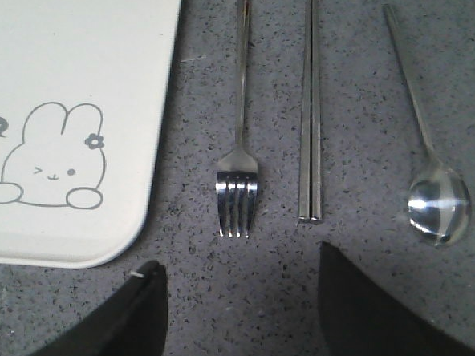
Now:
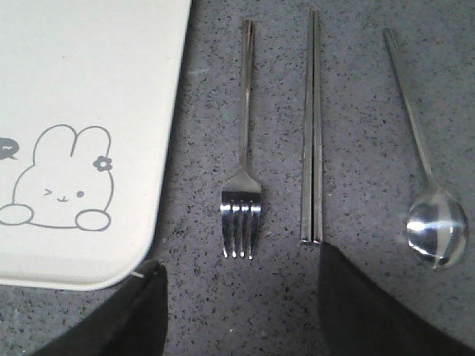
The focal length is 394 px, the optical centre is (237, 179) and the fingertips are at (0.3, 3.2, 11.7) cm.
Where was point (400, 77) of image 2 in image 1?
[401, 53]
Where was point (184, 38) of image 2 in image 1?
[179, 14]
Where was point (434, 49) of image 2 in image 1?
[435, 25]
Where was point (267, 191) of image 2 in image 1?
[264, 169]
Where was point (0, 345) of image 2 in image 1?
out of view
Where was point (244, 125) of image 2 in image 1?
[241, 102]
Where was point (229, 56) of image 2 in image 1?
[225, 32]
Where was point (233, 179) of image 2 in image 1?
[229, 156]
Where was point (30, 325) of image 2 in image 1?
[19, 304]
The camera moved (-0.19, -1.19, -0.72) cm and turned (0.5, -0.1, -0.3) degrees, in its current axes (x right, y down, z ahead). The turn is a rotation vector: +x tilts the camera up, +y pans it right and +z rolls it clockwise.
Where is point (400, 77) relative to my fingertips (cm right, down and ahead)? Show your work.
Match in image 1: (401, 53)
Lens distortion: small
Corrected for the turn = (401, 53) rotated by (-0.5, 0.1, 0.3) degrees = (402, 58)
Parallax in y = 58 - 77 = -19 px
Pixels from centre = 58 - 179 = -121 px
Depth = (focal length · move down - pixels from centre · move ahead) / parallax = (394 · (-1.19) - (-121) · (-0.72)) / (-19) = (-468.86 - 87.12) / (-19) = -555.98 / (-19) = 29.3 cm
Right of the camera = (x - centre x) · depth / focal length = (400 - 237) · 29.3 / 394 = 12.1 cm
Down from the camera = (y - centre y) · depth / focal length = (77 - 179) · 29.3 / 394 = -7.6 cm
Offset = (right, down, depth) - fingertips = (12.1, -7.6, 29.3) - (0.3, 3.2, 11.7) = (11.8, -10.8, 17.6) cm
Between the fingers? no
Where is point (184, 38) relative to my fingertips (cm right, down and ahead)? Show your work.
Match in image 1: (179, 14)
Lens distortion: small
Corrected for the turn = (179, 14) rotated by (-0.5, 0.1, 0.3) degrees = (181, 18)
Parallax in y = 18 - 38 = -20 px
Pixels from centre = 18 - 179 = -161 px
Depth = (focal length · move down - pixels from centre · move ahead) / parallax = (394 · (-1.19) - (-161) · (-0.72)) / (-20) = (-468.86 - 115.92) / (-20) = -584.78 / (-20) = 29.2 cm
Right of the camera ≈ -3.9 cm
Down from the camera ≈ -10.3 cm
Offset = (right, down, depth) - fingertips = (-3.9, -10.3, 29.2) - (0.3, 3.2, 11.7) = (-4.2, -13.5, 17.5) cm
Between the fingers? no
